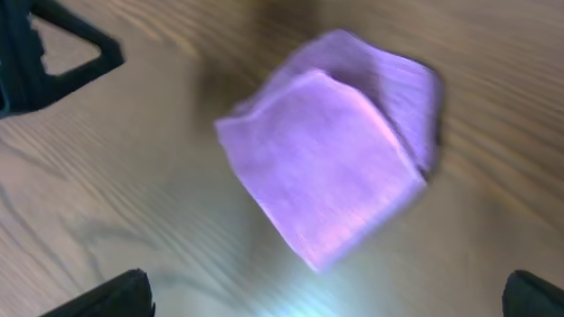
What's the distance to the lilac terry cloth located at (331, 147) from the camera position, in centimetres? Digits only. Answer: 28.1
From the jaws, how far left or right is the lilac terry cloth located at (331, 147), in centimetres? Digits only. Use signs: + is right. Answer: +0.6
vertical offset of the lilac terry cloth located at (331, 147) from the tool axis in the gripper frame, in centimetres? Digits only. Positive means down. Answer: +3.2
